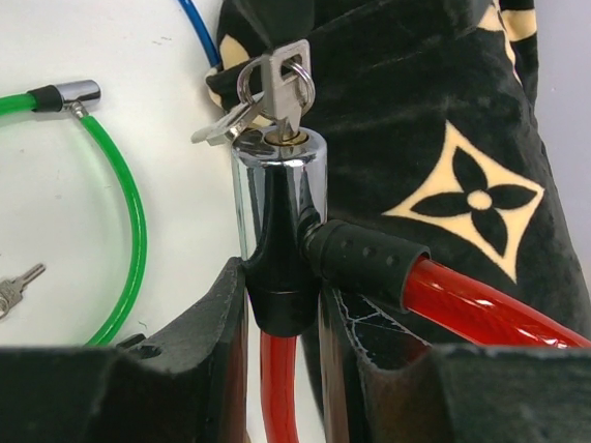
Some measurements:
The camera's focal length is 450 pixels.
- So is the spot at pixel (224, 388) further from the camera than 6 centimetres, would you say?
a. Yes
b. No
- a.
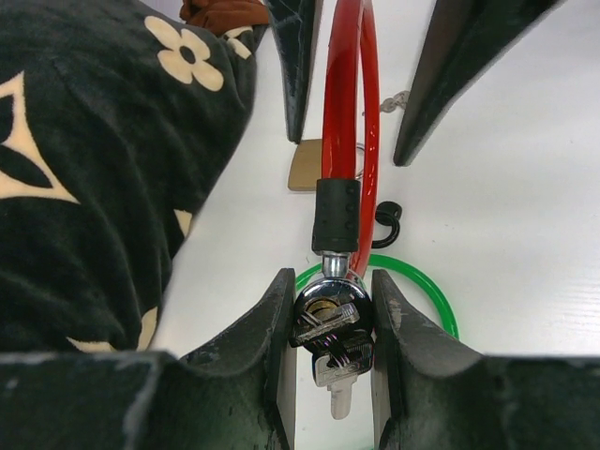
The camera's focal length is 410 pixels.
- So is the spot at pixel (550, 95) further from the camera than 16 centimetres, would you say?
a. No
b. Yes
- b.
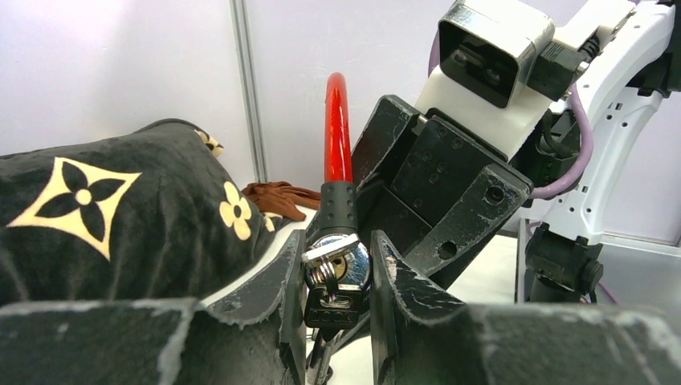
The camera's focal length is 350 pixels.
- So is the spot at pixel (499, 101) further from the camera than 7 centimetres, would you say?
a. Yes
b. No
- a.
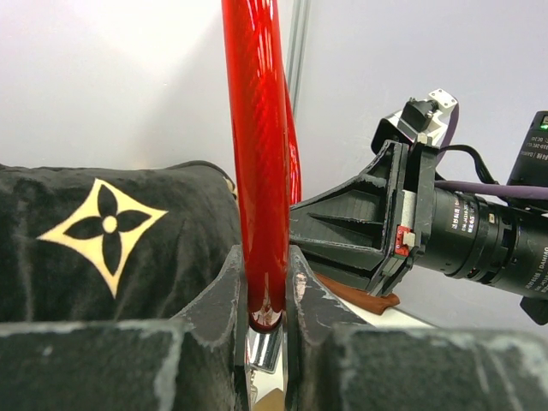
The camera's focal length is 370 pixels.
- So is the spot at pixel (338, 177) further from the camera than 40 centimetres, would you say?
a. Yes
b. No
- a.
